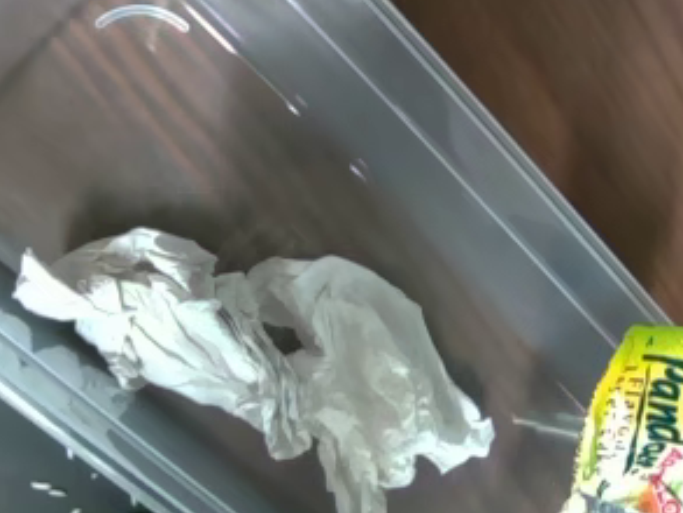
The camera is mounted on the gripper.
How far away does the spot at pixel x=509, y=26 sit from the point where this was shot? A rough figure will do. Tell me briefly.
The camera is separated from the spot at pixel x=509, y=26 by 32 cm.

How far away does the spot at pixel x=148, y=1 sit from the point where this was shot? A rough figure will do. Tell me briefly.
The camera is separated from the spot at pixel x=148, y=1 by 27 cm.

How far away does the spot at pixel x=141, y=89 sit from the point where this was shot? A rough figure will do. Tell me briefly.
The camera is separated from the spot at pixel x=141, y=89 by 27 cm.

